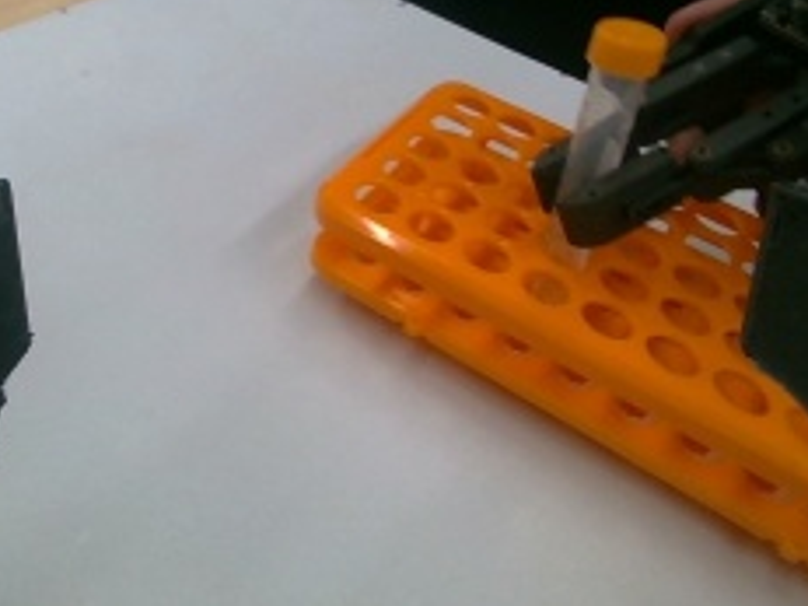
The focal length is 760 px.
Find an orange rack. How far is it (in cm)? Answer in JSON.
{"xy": [606, 338], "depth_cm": 24.9}
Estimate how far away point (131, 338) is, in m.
0.28
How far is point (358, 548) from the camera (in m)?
0.23
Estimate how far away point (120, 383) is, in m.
0.26
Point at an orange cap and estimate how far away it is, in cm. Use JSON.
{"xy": [627, 47], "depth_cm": 22.8}
